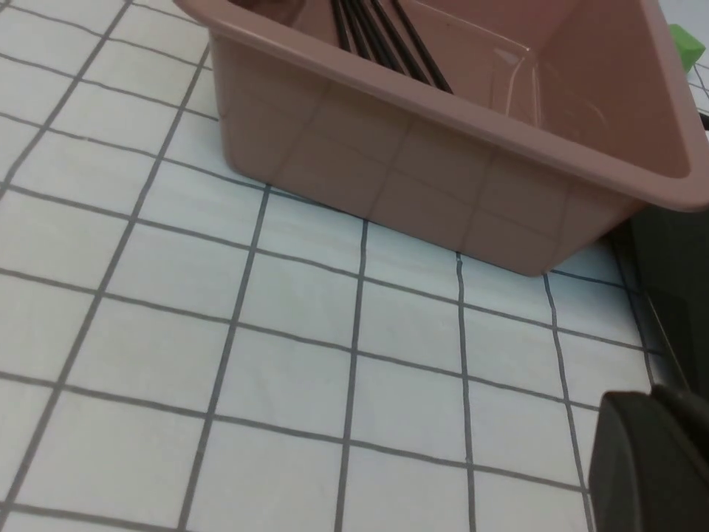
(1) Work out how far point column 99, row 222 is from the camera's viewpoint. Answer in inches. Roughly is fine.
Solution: 11
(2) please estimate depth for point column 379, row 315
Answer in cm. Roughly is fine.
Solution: 28
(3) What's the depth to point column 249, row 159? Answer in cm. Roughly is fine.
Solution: 30
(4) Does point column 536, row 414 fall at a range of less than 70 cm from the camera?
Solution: Yes
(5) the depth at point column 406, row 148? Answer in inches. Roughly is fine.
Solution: 11
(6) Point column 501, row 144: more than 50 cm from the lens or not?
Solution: No
